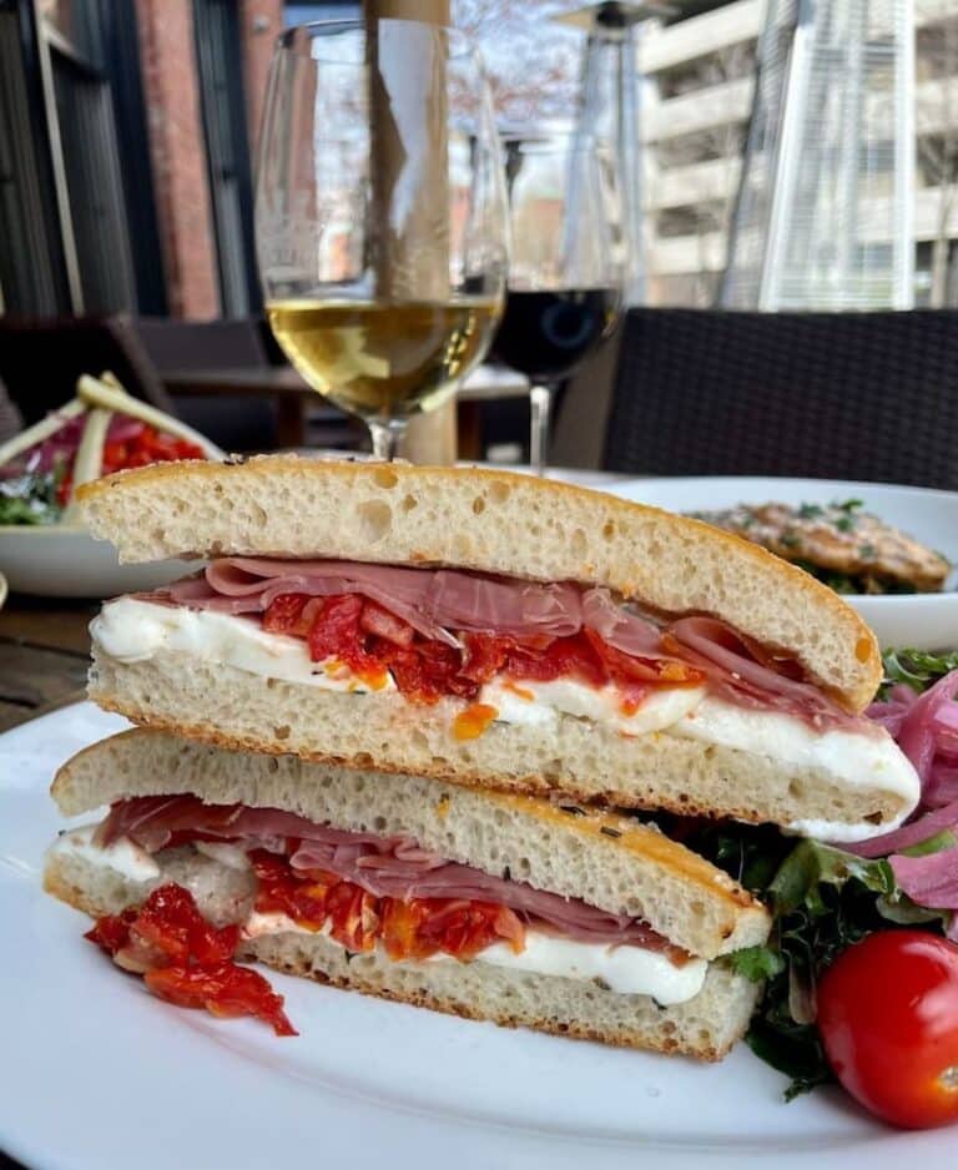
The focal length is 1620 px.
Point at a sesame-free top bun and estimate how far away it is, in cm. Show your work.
Pixel: (483, 543)
Edges: (84, 487), (870, 630)
Span in the image = √((870 - 84)² + (630 - 487)²) = 799 px
Actual span ≈ 12.5 cm
Distance from the camera = focal length · actual span / span in the image = 1620 · 12.5 / 799 = 25.3 cm
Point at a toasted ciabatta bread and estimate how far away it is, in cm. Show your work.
Pixel: (494, 752)
Edges: (89, 690), (906, 808)
Span in the image = √((906 - 89)² + (808 - 690)²) = 825 px
Actual span ≈ 13.1 cm
Distance from the camera = focal length · actual span / span in the image = 1620 · 13.1 / 825 = 25.7 cm
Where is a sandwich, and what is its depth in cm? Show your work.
Pixel: (495, 644)
Edges: (90, 525), (913, 768)
Span in the image = √((913 - 90)² + (768 - 525)²) = 858 px
Actual span ≈ 13.7 cm
Distance from the camera = focal length · actual span / span in the image = 1620 · 13.7 / 858 = 25.9 cm
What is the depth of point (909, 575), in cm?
34.0
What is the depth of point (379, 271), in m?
0.309
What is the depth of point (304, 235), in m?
0.311
